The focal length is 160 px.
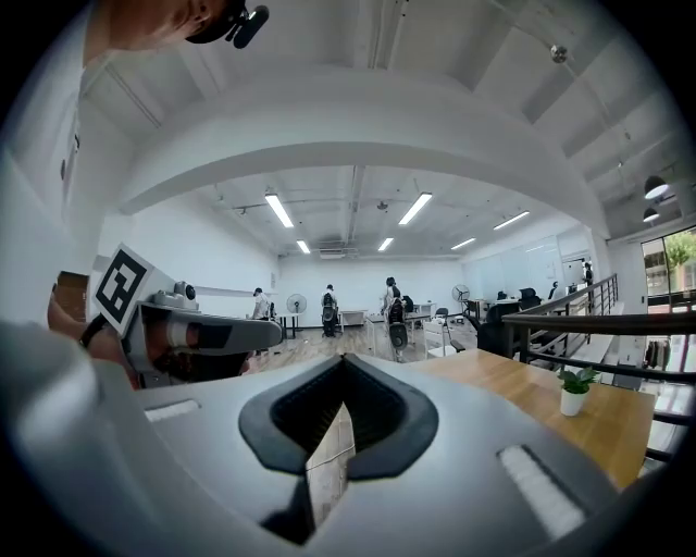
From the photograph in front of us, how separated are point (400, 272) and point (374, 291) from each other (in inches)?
47.64

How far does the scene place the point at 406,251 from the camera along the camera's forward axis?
583.1cm

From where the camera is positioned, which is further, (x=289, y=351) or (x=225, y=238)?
(x=289, y=351)

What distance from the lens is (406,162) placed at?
1023 millimetres

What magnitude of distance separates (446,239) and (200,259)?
7.589 m

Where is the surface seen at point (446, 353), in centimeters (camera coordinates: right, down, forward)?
(118.5, 93.2, 169.0)

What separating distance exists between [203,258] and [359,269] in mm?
4534

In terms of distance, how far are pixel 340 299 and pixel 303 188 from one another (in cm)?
374.5

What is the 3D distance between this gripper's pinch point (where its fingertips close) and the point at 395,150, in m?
1.241

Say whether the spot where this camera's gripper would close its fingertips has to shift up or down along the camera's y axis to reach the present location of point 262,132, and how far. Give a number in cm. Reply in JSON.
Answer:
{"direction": "up", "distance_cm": 103.4}

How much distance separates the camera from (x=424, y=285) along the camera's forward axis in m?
5.904

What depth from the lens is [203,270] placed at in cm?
246.1

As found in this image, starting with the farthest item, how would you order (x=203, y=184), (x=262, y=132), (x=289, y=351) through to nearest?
1. (x=289, y=351)
2. (x=203, y=184)
3. (x=262, y=132)

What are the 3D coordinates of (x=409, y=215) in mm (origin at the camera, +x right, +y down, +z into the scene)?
(1297, -1243, 3214)

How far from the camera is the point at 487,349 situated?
1.028 m

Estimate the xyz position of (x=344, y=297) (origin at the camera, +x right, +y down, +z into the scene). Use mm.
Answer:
(-113, 774, 5663)

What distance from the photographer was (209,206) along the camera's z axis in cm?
244.6

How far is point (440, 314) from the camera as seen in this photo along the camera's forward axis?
3973 mm

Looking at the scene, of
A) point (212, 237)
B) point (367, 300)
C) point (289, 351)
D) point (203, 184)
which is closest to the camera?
point (203, 184)

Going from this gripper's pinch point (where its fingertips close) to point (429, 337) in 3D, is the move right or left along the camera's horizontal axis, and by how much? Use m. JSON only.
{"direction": "right", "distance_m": 1.059}

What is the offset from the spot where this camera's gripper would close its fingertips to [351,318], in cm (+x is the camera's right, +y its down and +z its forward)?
(16.1, 147.2, 561.1)

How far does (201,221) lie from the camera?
2317mm

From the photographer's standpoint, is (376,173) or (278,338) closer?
(278,338)

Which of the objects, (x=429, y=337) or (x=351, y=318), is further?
(x=351, y=318)

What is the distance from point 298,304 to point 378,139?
17.610 ft

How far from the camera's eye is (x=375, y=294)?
574.6 centimetres

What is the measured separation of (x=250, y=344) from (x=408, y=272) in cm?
625.5
